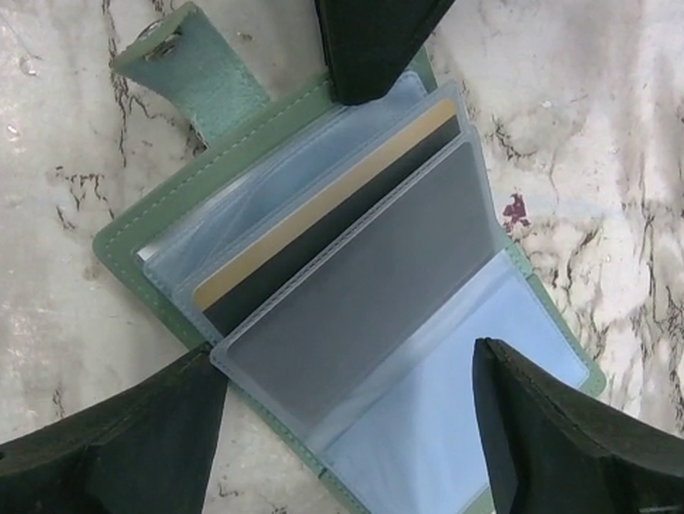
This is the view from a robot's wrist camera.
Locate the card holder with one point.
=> 275,122
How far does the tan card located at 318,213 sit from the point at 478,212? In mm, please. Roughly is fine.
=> Around 60 millimeters.
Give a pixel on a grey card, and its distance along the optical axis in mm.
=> 360,291, 162 millimeters
